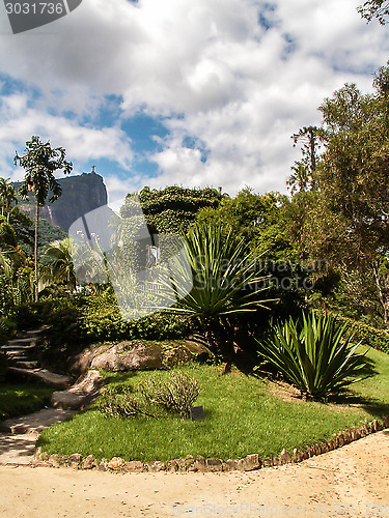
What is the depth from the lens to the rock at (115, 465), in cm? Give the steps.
Opposite edges: (107, 464), (124, 464)
Real span across the view ≈ 20.6 cm
Apparent span = 124 - 107 = 17 px
Focal length ≈ 370 px
Distance = focal length * real span / apparent span = 370 * 20.6 / 17 = 448.4 cm
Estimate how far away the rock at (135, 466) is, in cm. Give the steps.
Opposite edges: (123, 466), (144, 467)
Real span across the view ≈ 24.9 cm
Apparent span = sqrt((144 - 123)^2 + (467 - 466)^2) = 21 px
Distance = focal length * real span / apparent span = 370 * 24.9 / 21 = 438.7 cm
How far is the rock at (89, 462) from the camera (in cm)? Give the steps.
Opposite edges: (82, 462), (96, 462)
Real span across the view ≈ 17.8 cm
Apparent span = 96 - 82 = 14 px
Distance = focal length * real span / apparent span = 370 * 17.8 / 14 = 470.4 cm
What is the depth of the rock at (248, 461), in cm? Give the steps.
Opposite edges: (237, 462), (260, 462)
Real span across the view ≈ 28.9 cm
Apparent span = 260 - 237 = 23 px
Distance = focal length * real span / apparent span = 370 * 28.9 / 23 = 464.9 cm
